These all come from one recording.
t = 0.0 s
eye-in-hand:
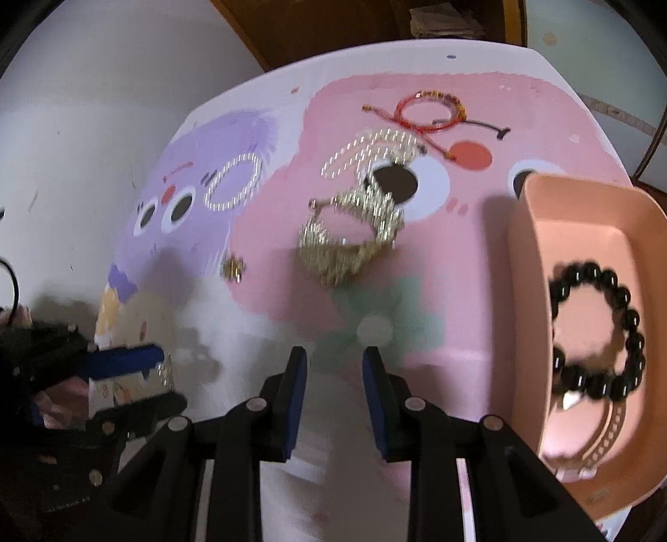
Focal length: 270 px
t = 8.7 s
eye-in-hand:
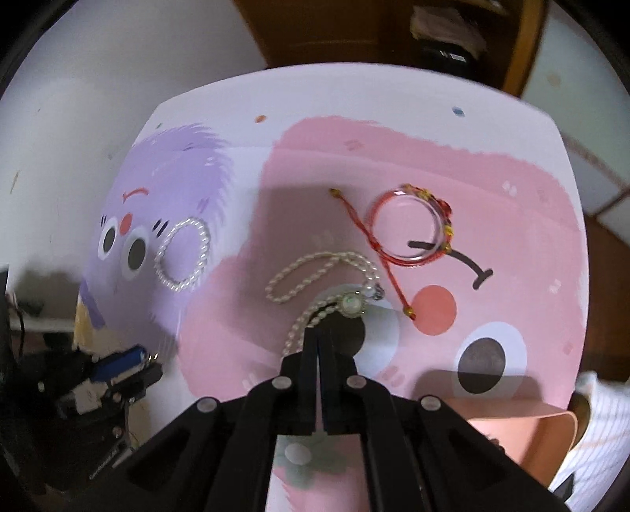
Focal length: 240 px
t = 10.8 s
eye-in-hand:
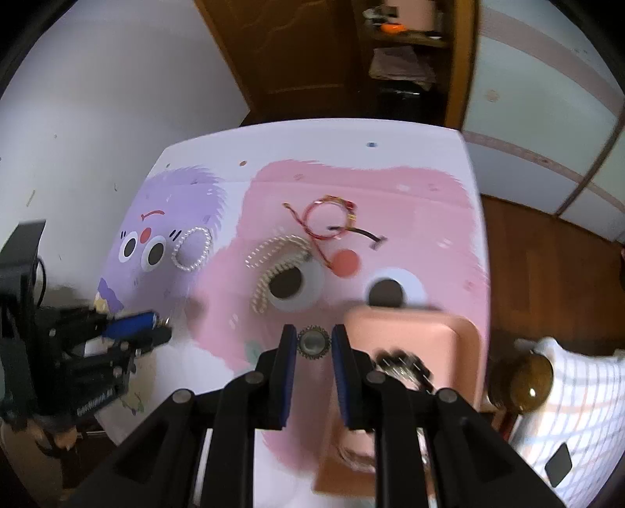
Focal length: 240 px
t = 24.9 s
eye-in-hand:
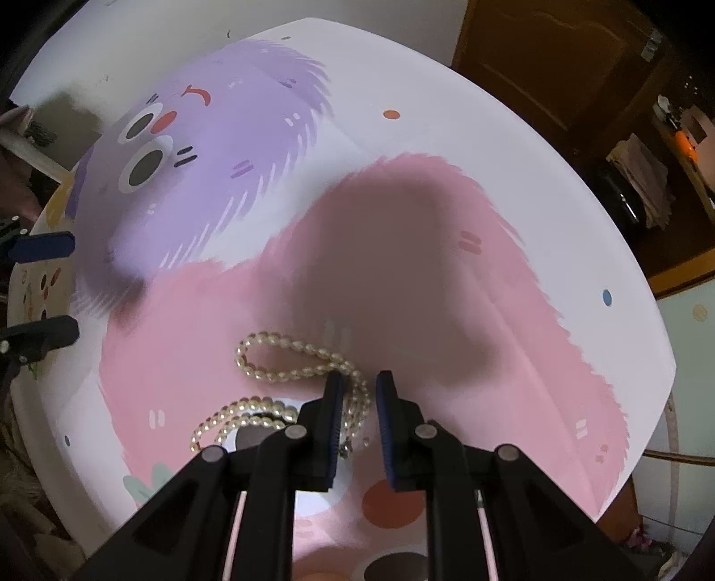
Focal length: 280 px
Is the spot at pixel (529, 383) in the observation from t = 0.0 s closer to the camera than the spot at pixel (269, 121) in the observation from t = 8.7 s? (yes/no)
Yes
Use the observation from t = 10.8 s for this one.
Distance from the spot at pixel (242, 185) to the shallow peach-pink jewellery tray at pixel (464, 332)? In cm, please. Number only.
35.6
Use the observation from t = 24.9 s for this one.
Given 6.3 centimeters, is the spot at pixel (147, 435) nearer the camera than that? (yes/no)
No
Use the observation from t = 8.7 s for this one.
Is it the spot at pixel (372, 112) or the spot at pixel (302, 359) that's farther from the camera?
spot at pixel (372, 112)
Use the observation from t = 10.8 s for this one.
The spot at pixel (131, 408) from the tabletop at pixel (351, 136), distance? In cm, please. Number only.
56.7
